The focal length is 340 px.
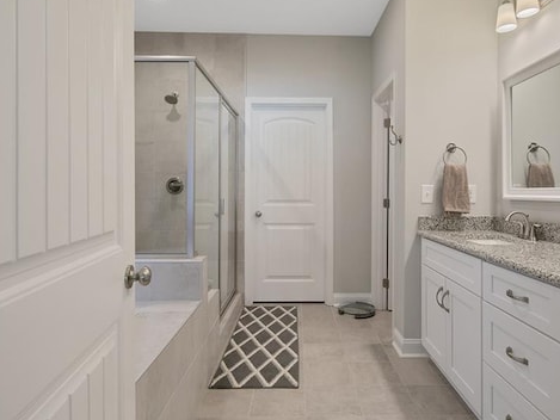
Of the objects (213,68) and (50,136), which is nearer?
(50,136)

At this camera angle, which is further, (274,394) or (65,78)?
(274,394)

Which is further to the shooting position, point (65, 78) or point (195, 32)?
point (195, 32)

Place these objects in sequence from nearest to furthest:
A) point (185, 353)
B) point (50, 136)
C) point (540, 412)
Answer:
point (50, 136)
point (540, 412)
point (185, 353)

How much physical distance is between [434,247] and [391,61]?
1.47m

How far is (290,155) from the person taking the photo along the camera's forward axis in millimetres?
3375

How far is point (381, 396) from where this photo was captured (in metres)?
1.86

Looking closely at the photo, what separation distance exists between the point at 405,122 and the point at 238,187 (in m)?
1.72

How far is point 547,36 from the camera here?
5.70 feet

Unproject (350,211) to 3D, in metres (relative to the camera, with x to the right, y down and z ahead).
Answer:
(0.70, 0.01, 3.30)

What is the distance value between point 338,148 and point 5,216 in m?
3.00

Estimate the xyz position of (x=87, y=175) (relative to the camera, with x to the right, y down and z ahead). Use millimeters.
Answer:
(-387, -71, 722)

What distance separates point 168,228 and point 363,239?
1.88 metres

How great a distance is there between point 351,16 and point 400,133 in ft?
4.10

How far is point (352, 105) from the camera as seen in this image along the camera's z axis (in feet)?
10.7

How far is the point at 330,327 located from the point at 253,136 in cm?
189

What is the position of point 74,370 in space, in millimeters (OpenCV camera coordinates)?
(-386, 303, 690)

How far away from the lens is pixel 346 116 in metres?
3.26

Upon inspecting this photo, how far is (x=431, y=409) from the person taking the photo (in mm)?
1741

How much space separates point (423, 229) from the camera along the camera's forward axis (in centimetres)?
221

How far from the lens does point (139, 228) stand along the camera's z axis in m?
2.26

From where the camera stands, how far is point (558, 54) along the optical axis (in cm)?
164

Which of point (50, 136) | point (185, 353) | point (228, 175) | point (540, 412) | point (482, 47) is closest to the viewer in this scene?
point (50, 136)
